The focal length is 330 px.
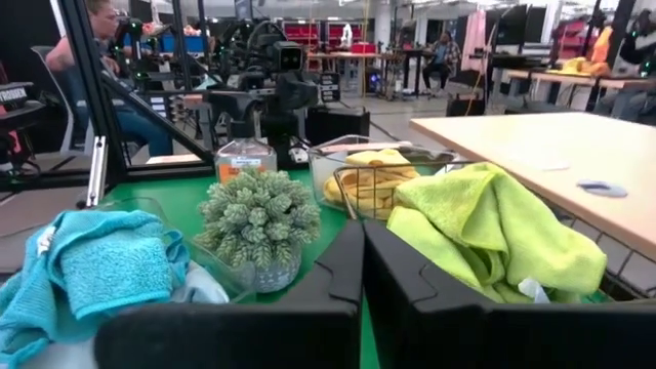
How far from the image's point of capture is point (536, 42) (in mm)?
4278

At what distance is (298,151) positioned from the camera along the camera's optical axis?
0.80 meters

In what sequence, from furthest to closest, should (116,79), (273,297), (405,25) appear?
1. (405,25)
2. (116,79)
3. (273,297)

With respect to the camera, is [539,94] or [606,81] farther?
[539,94]

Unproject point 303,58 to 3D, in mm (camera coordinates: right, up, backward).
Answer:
(-43, 232, -608)

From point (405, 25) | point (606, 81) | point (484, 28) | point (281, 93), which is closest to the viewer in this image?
point (281, 93)

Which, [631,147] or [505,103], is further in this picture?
[505,103]

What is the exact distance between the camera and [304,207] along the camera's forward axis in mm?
373

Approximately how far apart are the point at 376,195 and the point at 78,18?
654 mm

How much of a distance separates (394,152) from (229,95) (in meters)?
0.29

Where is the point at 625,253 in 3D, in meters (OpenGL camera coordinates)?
(0.468, -0.106, -0.518)

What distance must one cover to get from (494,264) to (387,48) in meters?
6.02

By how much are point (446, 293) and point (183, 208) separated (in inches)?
24.43

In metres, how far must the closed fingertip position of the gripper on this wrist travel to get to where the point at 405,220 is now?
0.24

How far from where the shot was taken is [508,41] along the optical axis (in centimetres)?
440.0

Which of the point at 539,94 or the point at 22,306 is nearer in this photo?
the point at 22,306

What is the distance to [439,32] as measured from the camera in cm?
538.4

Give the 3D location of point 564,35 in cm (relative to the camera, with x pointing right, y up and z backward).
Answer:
(277.4, 176.6, -386.7)

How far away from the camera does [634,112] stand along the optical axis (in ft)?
10.63

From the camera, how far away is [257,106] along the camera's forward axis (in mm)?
449

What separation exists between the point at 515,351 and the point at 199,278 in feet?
1.02

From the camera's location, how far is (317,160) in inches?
24.17

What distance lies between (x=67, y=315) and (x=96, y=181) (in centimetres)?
48.8

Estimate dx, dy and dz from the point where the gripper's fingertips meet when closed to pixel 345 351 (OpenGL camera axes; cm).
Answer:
(-0.9, 0.1, 7.4)

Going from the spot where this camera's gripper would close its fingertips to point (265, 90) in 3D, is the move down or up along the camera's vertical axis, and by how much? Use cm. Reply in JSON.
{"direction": "up", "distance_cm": 18.2}

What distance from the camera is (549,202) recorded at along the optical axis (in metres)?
0.66

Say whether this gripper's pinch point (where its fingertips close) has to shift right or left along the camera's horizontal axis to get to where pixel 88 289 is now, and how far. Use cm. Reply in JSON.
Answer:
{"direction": "left", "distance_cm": 18.4}
